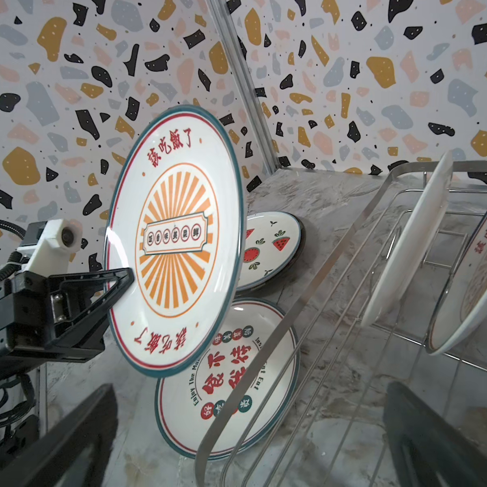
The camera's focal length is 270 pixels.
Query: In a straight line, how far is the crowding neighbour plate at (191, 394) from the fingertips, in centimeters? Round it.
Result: 31 centimeters
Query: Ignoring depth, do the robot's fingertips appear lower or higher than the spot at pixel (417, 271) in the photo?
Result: lower
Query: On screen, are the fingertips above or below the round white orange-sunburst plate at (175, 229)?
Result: below
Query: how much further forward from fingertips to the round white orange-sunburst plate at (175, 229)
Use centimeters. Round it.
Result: 15 centimeters
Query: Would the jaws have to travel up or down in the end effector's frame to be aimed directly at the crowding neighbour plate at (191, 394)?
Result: down
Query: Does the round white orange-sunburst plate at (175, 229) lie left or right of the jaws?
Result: left
